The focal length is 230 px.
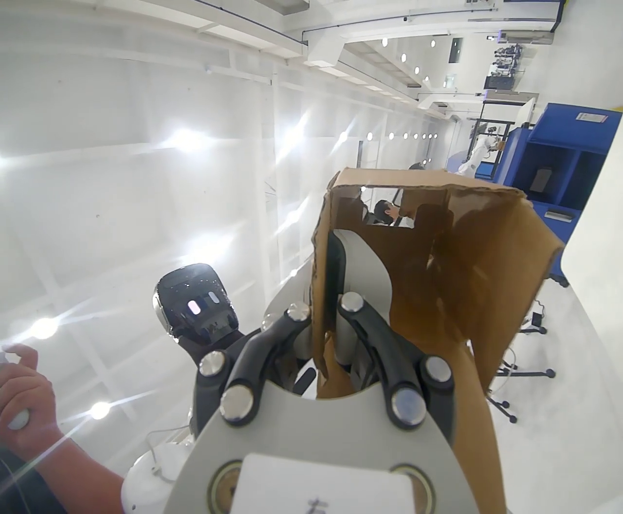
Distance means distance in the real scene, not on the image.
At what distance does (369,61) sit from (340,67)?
4.367 feet

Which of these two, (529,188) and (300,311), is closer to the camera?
(300,311)

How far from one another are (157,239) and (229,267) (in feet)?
4.234

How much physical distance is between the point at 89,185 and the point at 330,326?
12.666ft

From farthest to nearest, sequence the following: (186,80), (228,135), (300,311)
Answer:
(228,135) → (186,80) → (300,311)

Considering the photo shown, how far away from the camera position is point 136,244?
306.5cm

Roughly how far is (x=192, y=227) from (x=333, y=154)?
11.606ft

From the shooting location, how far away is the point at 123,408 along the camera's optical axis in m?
3.241

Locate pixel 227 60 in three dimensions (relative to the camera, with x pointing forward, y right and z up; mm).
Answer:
(3444, -1539, 2835)

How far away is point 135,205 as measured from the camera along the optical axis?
2.969 metres

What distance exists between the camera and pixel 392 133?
7218 mm

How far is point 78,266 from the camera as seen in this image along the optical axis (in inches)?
103.11

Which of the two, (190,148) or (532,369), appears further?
(190,148)

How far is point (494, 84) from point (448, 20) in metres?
2.344

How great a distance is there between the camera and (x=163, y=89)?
2914mm

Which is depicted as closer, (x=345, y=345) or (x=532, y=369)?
(x=345, y=345)

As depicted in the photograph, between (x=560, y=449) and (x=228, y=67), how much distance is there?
5400mm

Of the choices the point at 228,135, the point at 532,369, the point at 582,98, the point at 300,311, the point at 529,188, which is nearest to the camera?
the point at 300,311

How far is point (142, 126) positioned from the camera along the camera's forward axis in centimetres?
283.8

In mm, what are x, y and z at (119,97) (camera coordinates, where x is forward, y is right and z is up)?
(2579, -2545, 1775)

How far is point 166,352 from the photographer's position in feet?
11.893

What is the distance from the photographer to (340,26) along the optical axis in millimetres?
4091

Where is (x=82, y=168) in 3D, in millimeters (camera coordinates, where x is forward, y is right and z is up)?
(2473, -2897, 877)
